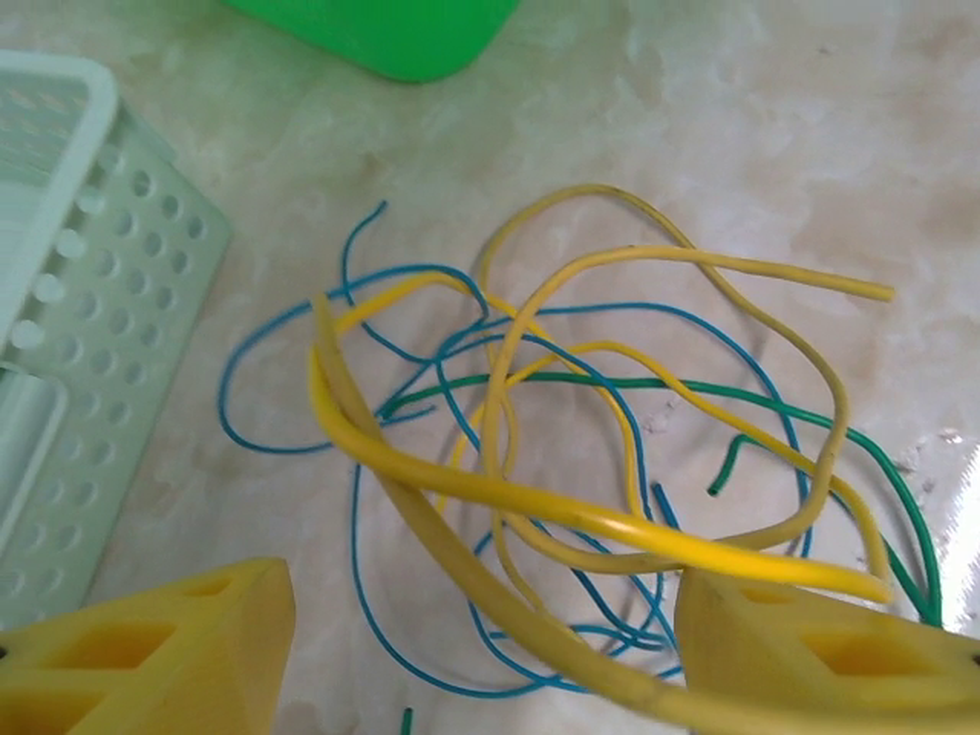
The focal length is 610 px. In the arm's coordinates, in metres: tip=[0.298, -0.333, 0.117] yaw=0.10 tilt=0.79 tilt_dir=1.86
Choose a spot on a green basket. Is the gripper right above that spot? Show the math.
Green basket: pixel (406, 39)
Spot straight below the gripper: (543, 581)
Gap right in the image ≈ -0.042 m
Gap up in the image ≈ 0.185 m
Image right, in the arm's axes = (cos(yaw), sin(yaw)) = (cos(0.10), sin(0.10)) = (0.995, 0.100)
Image up, in the arm's axes = (-sin(yaw), cos(yaw)) = (-0.100, 0.995)
Move = gap right * image right + gap up * image up = -0.042 * (0.995, 0.100) + 0.185 * (-0.100, 0.995) = (-0.060, 0.180) m
Goal = tip + move = (0.298, -0.333) + (-0.060, 0.180) = (0.238, -0.153) m
Distance to move = sqrt((-0.060)^2 + 0.180^2) = 0.190 m
Lined up (within 0.02 m)? 0.190 >= 0.02, so no
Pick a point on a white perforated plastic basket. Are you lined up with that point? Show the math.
White perforated plastic basket: pixel (111, 244)
Spot straight below the gripper: (543, 581)
Gap right in the image ≈ -0.131 m
Gap up in the image ≈ 0.101 m
Image right, in the arm's axes = (cos(yaw), sin(yaw)) = (cos(0.10), sin(0.10)) = (0.995, 0.100)
Image up, in the arm's axes = (-sin(yaw), cos(yaw)) = (-0.100, 0.995)
Move = gap right * image right + gap up * image up = -0.131 * (0.995, 0.100) + 0.101 * (-0.100, 0.995) = (-0.140, 0.087) m
Goal = tip + move = (0.298, -0.333) + (-0.140, 0.087) = (0.158, -0.246) m
Distance to move = sqrt((-0.140)^2 + 0.087^2) = 0.165 m
Lined up (within 0.02 m)? 0.165 >= 0.02, so no
